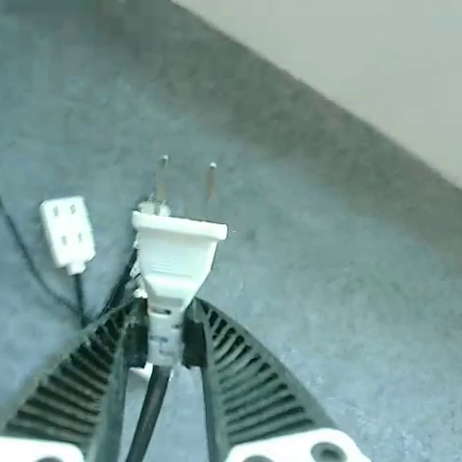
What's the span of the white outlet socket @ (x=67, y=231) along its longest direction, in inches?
2.3 in.
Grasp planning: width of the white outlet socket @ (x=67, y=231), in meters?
0.032 m.
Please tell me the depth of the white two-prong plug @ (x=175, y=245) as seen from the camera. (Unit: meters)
0.114 m.
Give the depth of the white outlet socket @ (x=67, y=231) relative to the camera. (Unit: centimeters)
31.8 cm.
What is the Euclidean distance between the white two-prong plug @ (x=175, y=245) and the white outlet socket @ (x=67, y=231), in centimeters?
22.2 cm.
